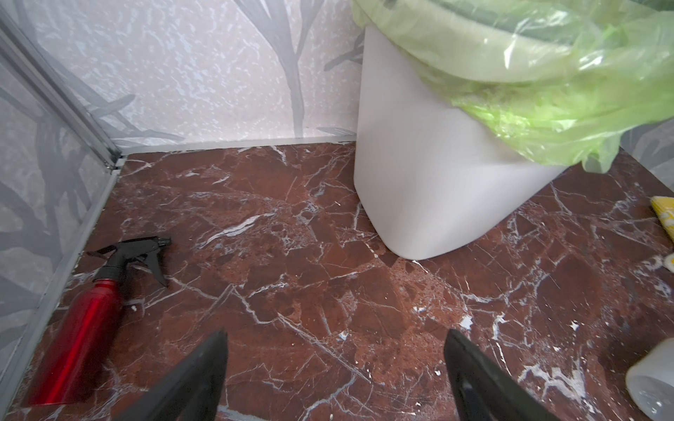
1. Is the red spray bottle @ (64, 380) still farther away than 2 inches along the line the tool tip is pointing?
yep
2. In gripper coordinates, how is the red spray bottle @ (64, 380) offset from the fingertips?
left 11 inches, down 7 inches and forward 3 inches
